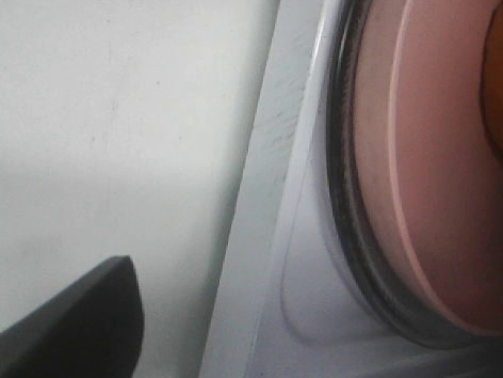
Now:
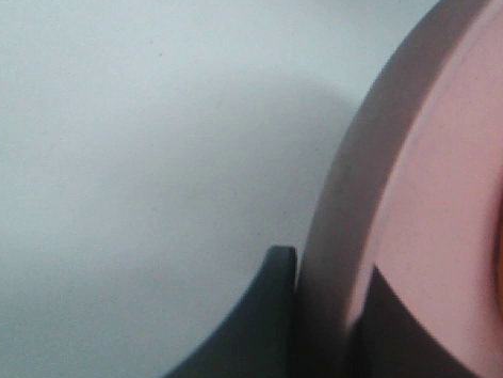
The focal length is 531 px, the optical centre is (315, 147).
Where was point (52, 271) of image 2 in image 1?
out of view
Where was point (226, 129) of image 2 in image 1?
out of view
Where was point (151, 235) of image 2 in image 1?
out of view
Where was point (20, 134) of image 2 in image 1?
out of view
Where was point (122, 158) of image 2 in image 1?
out of view
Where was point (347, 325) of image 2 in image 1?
moved
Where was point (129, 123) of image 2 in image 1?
out of view
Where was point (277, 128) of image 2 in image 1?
out of view
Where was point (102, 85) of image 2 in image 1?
out of view
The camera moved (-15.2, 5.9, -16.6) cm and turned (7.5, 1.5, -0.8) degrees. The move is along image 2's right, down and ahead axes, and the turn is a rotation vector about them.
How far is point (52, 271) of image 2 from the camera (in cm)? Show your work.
In image 1: out of view, so can't triangulate
Depth ≈ 20.3 cm
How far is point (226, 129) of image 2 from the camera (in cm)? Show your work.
In image 1: out of view, so can't triangulate
Depth ≈ 25.0 cm
